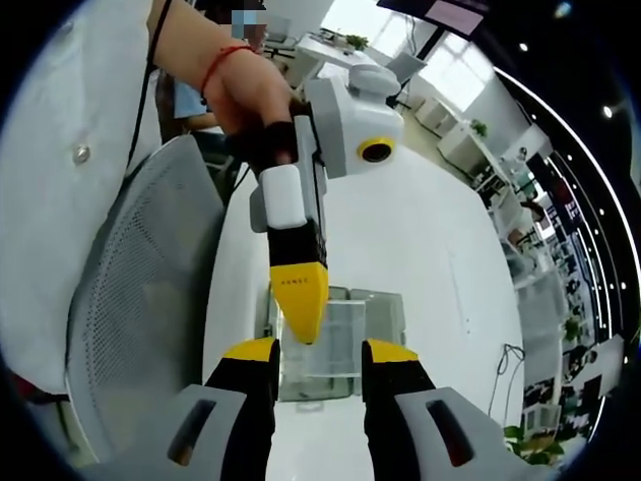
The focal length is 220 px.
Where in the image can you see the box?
(386, 306)

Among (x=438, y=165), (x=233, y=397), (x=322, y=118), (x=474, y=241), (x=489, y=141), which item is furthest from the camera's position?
(x=489, y=141)

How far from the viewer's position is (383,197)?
0.527 metres

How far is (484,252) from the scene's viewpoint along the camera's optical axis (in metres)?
0.675

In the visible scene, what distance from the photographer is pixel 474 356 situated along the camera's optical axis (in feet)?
1.331

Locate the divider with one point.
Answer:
(345, 325)

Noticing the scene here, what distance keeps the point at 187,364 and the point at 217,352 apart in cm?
5.2

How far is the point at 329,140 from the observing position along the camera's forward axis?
0.133 metres

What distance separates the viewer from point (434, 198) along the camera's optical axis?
2.168 ft

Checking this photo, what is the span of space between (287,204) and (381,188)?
0.491m

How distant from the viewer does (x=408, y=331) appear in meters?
0.366

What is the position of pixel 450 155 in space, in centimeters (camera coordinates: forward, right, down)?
(311.4, 231.7, -153.7)

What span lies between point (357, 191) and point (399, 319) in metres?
0.302

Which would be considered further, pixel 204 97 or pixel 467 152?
pixel 467 152

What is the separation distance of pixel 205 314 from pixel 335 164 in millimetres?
273

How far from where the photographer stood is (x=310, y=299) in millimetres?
106

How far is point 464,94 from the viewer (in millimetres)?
3353

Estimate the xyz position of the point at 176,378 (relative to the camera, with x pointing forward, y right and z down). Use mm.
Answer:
(183, -183, 173)

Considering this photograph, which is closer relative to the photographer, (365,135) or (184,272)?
(365,135)
